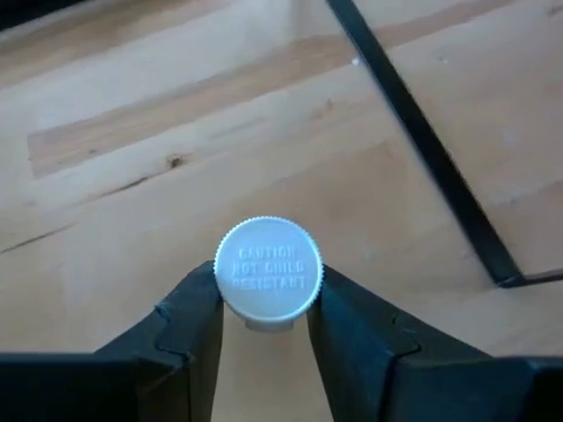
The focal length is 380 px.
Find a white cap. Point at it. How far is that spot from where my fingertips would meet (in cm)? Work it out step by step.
Where the fingertips would meet: pixel (271, 280), depth ≈ 11.0 cm
White cap: pixel (269, 259), depth ≈ 9.2 cm
Ahead = object depth - fingertip depth = 9.2 - 11.0 = -1.8 cm
Right of the fingertips ≈ -0.2 cm
Down from the fingertips ≈ -0.8 cm
Straight-line distance = sqrt(ahead^2 + right^2 + down^2) = sqrt((-1.8)^2 + (-0.2)^2 + (-0.8)^2) = 2.0 cm
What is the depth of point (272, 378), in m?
0.15
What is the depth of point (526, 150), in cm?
16.7
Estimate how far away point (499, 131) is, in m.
0.17
